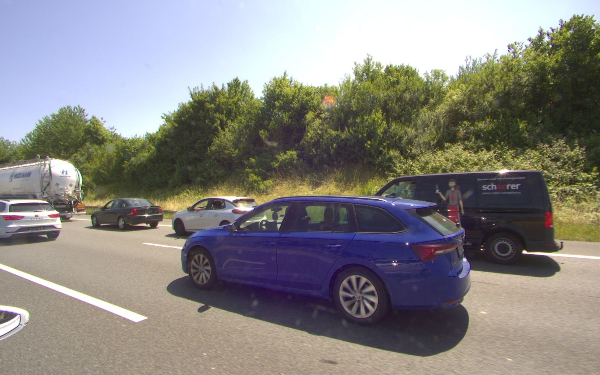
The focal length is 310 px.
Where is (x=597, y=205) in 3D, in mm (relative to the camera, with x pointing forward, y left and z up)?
(11374, -11029, -449)

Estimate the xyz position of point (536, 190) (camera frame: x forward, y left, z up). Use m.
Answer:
(6.14, -4.73, 0.05)

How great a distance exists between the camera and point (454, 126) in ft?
73.0

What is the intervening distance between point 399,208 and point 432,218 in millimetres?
369

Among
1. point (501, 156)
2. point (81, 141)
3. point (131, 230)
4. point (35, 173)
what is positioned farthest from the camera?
point (81, 141)

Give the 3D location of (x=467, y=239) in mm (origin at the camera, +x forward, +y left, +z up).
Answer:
(3344, -1822, -485)

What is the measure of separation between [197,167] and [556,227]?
1104 inches

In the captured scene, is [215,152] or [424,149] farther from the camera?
[215,152]

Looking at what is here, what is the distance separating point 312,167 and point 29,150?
53.2m

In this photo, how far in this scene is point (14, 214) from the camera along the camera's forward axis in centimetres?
986

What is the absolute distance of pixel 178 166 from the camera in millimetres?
29362

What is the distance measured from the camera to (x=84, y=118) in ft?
172

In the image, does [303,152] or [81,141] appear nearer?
[303,152]

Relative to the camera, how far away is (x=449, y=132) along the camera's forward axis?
2093cm

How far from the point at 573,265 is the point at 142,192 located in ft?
112

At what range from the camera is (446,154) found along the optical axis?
17.5 m

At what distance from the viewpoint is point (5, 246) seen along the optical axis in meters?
9.43

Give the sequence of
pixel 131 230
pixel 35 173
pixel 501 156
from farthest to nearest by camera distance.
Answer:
pixel 35 173 > pixel 501 156 > pixel 131 230

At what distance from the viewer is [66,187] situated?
18.9m

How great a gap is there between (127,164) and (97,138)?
20.4 metres

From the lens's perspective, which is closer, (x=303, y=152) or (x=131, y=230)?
(x=131, y=230)

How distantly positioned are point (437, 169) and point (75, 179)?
72.2ft

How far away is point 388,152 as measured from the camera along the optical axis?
20848 mm
